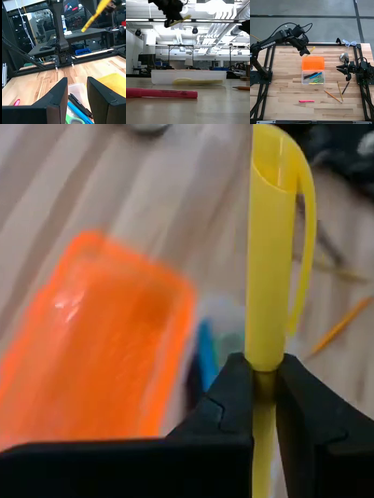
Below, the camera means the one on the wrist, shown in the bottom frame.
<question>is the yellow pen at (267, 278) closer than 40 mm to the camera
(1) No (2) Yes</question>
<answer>(1) No</answer>
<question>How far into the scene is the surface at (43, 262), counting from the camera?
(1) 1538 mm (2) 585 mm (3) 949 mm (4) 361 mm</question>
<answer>(4) 361 mm</answer>
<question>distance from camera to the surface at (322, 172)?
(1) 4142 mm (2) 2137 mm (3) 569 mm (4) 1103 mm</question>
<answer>(3) 569 mm</answer>
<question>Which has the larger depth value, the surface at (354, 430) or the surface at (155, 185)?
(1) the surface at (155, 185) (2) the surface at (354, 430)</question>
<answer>(1) the surface at (155, 185)</answer>
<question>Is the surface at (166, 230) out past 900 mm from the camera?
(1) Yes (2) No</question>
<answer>(2) No</answer>
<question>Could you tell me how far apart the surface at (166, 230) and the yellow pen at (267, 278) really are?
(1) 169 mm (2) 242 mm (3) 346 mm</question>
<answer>(3) 346 mm</answer>
